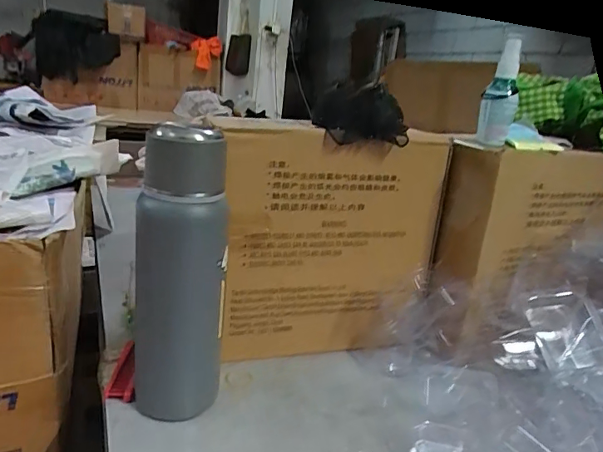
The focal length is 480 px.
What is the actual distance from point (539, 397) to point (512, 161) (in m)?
0.25

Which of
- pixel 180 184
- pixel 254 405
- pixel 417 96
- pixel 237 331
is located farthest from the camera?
pixel 417 96

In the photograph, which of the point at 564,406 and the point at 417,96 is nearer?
the point at 564,406

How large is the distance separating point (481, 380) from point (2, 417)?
1.681ft

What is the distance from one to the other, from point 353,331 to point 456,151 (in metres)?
0.25

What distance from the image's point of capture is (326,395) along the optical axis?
52.0 centimetres

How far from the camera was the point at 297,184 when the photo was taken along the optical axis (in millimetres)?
521

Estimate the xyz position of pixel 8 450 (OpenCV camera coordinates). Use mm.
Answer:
(-318, 244, 522)

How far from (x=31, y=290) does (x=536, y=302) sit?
0.52 meters

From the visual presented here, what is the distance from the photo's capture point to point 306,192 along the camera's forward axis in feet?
1.73

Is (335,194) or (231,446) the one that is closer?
(231,446)

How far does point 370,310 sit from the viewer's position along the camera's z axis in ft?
1.97

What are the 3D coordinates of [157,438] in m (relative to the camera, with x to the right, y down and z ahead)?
(-0.131, 0.194, 0.438)

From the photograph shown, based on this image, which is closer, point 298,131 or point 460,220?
point 298,131

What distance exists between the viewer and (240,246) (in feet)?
1.70

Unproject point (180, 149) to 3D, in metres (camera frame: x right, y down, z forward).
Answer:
(-0.100, -0.063, 0.394)

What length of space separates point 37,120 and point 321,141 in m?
0.89

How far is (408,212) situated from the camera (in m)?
0.57

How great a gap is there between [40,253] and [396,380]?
40.4 cm

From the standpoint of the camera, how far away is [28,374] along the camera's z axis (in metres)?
0.51

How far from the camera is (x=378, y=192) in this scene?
55.3 centimetres

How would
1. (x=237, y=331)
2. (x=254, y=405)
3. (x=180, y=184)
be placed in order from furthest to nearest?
(x=237, y=331) > (x=254, y=405) > (x=180, y=184)

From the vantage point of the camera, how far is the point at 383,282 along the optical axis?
0.59 metres
